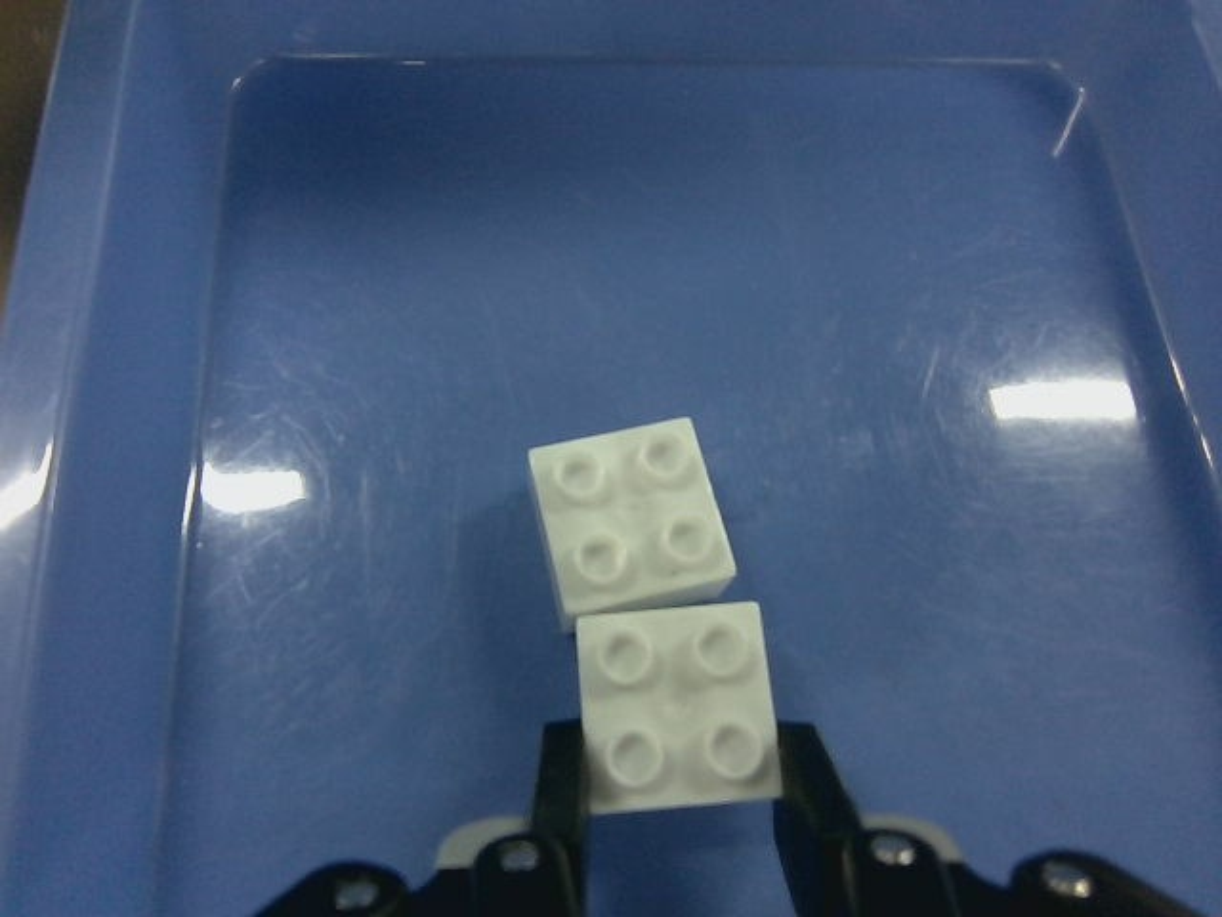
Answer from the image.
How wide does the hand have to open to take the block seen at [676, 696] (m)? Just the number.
0.031
